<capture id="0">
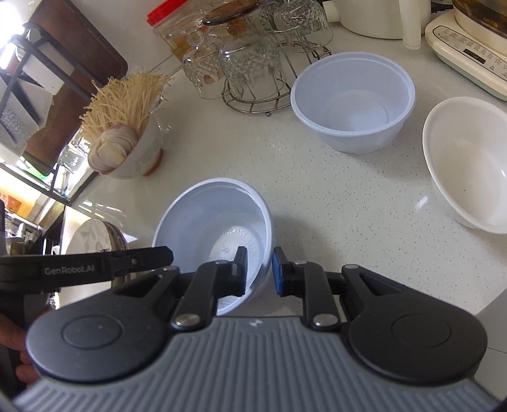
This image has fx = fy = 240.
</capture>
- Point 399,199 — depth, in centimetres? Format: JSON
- {"value_cm": 17.2}
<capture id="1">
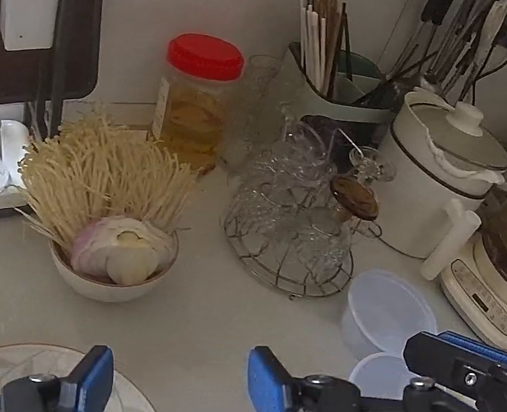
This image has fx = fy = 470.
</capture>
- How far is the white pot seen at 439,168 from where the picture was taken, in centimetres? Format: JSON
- {"value_cm": 55.9}
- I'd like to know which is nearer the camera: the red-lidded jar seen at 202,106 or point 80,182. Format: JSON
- {"value": "point 80,182"}
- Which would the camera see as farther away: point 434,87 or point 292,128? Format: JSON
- {"value": "point 434,87"}
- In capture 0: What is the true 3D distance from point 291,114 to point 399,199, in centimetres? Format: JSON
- {"value_cm": 15.4}
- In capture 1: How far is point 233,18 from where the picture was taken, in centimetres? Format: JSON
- {"value_cm": 58.2}
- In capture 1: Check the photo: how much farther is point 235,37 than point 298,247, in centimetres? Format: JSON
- {"value_cm": 13.2}
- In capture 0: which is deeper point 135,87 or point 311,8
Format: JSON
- {"value": "point 135,87"}
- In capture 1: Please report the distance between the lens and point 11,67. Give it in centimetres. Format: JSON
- {"value_cm": 41.1}
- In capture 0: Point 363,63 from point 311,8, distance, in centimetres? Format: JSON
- {"value_cm": 10.5}
